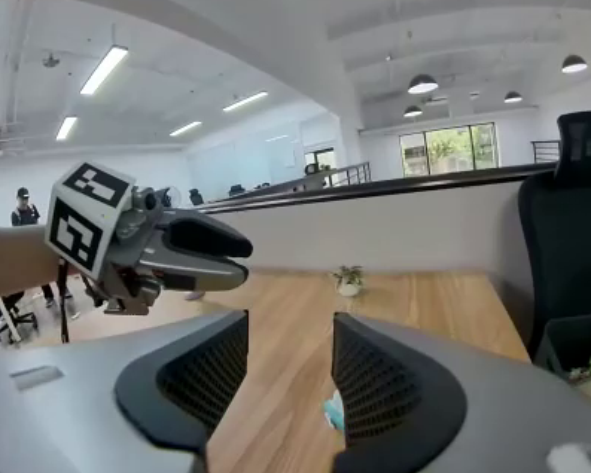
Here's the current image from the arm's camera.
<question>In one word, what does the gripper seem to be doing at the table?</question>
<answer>Grasping</answer>
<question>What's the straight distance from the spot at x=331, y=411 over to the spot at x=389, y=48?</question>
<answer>Approximately 571 cm.</answer>
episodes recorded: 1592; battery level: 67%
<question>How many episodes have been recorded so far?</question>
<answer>So far, 1592 episodes have been recorded.</answer>
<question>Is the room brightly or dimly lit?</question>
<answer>The room is brightly lit, with ceiling lights on and daylight coming through the windows.</answer>
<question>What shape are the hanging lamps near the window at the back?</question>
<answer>Dome-shaped</answer>
